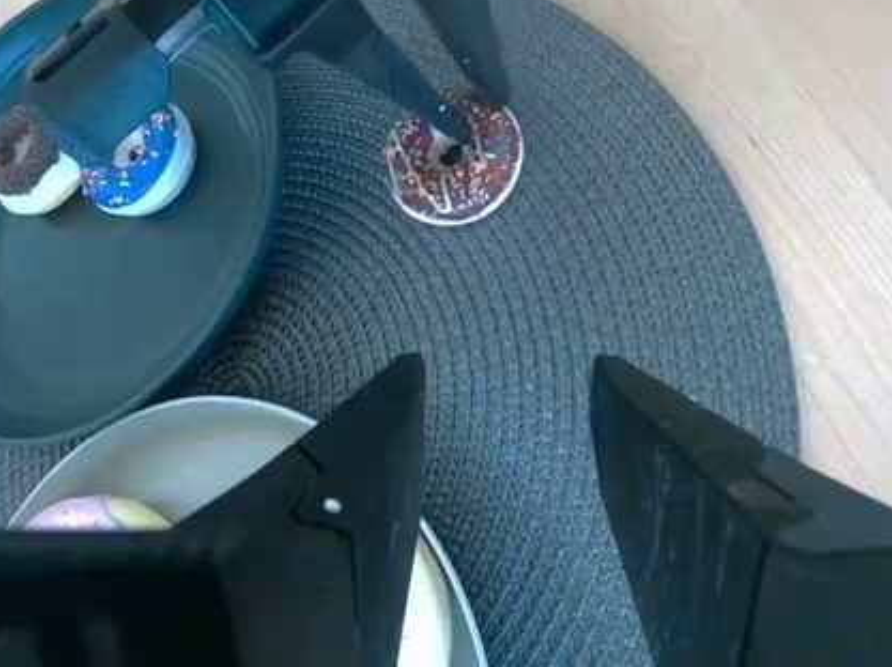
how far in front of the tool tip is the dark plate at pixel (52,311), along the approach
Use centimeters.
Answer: About 17.1 centimeters.
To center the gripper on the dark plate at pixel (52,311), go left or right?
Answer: Left.
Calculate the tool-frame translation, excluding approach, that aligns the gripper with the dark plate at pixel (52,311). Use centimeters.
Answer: Left: 17.9 centimeters, down: 5.7 centimeters.
